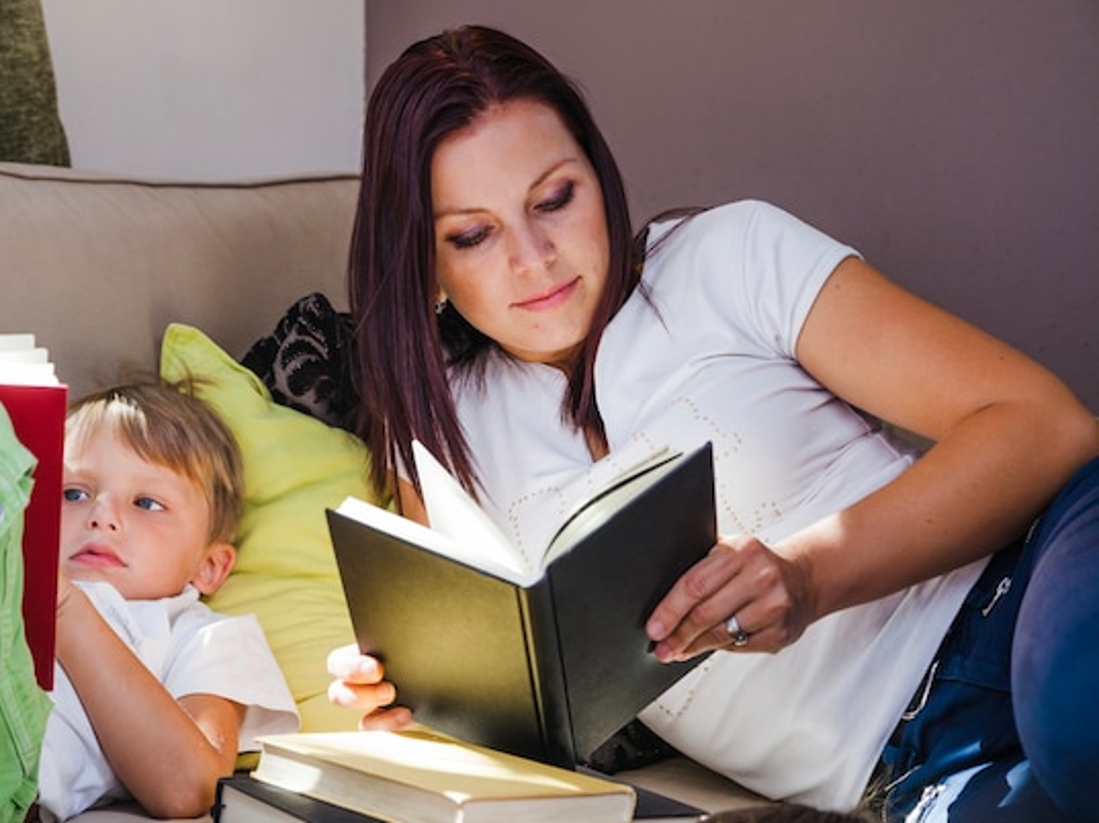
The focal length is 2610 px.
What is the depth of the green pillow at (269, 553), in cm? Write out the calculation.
Edge pixels: (216, 343), (303, 730)
Physical size ≈ 29.4 cm
Size in pixels = √((303 - 216)² + (730 - 343)²) = 397 px
Distance from the camera = focal length · physical size / size in pixels = 2610 · 29.4 / 397 = 193.3 cm
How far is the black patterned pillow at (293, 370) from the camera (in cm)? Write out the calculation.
Edge pixels: (318, 292), (318, 420)
Physical size ≈ 9.8 cm
Size in pixels = 420 - 292 = 128 px
Distance from the camera = focal length · physical size / size in pixels = 2610 · 9.8 / 128 = 199.8 cm
